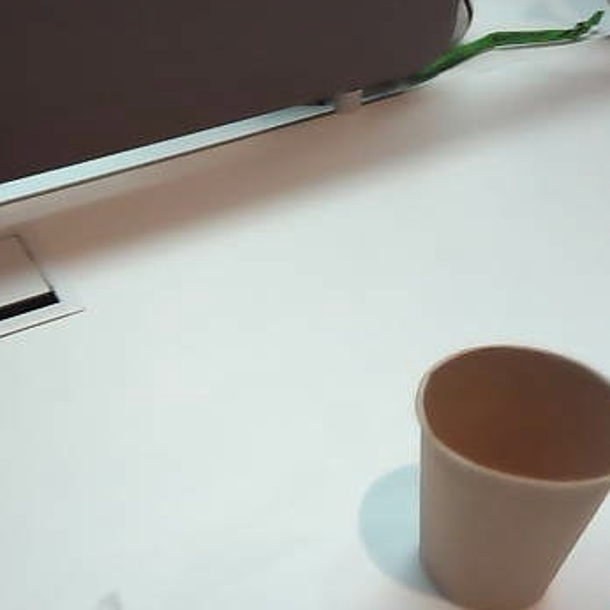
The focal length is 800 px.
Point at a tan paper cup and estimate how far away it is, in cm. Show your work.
Location: (528, 436)
Endpoints: (425, 570), (571, 360)
Span in the image = sqrt((571 - 425)^2 + (570 - 360)^2) = 256 px
Actual span: about 10.5 cm
Distance from the camera = focal length * actual span / span in the image = 800 * 10.5 / 256 = 32.8 cm
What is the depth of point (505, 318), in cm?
47.1
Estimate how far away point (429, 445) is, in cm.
28.5
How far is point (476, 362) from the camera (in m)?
0.315
